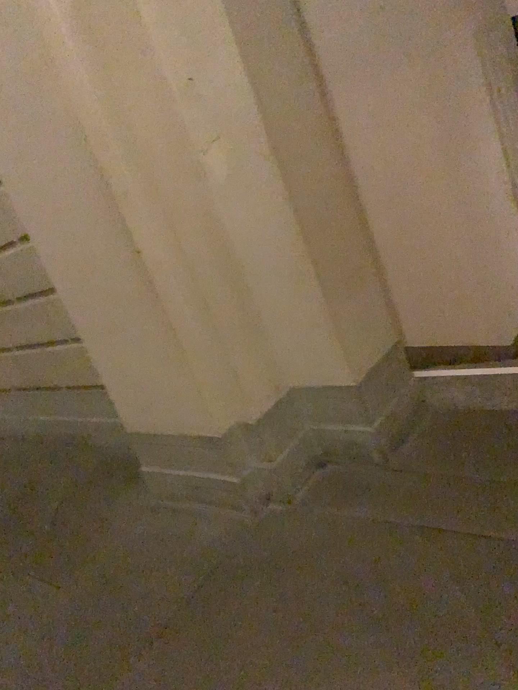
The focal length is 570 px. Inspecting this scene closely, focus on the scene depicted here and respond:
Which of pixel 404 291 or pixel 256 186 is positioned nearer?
pixel 256 186

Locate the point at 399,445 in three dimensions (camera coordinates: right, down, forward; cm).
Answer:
(53, 40, 214)

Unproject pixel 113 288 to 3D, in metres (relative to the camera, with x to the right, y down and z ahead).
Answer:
(-0.50, -0.17, 1.99)

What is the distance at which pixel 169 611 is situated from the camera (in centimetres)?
178

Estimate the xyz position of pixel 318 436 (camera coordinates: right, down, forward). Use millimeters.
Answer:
(230, 375, 2166)

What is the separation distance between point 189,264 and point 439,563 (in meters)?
1.16

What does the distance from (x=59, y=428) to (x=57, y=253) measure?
1.75 meters

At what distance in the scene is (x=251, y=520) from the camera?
206 centimetres

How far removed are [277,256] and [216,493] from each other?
3.16ft

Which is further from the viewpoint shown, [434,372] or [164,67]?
[434,372]

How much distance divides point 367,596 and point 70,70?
170 centimetres

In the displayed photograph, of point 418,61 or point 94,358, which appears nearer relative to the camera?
point 94,358

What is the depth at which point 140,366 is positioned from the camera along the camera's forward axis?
83.4 inches

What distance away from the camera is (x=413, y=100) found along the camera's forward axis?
3.29 m

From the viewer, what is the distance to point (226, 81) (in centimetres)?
174

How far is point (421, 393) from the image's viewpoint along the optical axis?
93.9 inches

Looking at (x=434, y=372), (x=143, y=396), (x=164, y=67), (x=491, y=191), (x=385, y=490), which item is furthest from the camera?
(x=491, y=191)

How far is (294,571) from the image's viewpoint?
1745 mm

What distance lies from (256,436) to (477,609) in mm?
947

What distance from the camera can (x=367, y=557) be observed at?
5.52 feet

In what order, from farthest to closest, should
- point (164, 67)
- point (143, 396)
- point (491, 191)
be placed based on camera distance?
point (491, 191) → point (143, 396) → point (164, 67)

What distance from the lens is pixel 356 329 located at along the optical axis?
6.66 feet

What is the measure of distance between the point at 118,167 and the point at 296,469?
1.23 metres
